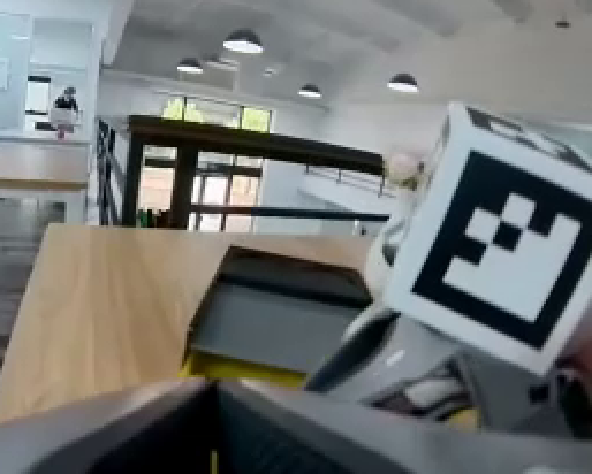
sensor-to-point at (300, 60) distance ... 6.48 metres
the point at (134, 157) depth beyond the point at (448, 265) ... 0.69 metres
the point at (411, 123) distance from the point at (448, 265) ... 7.30 metres
more distant: the point at (167, 26) or the point at (411, 123) ... the point at (411, 123)
camera-to-point at (12, 118) distance ... 3.59 metres
range to the point at (339, 330) ... 0.41 metres
estimated 3D distance, the point at (134, 157) to the point at (167, 26) ... 5.88 metres
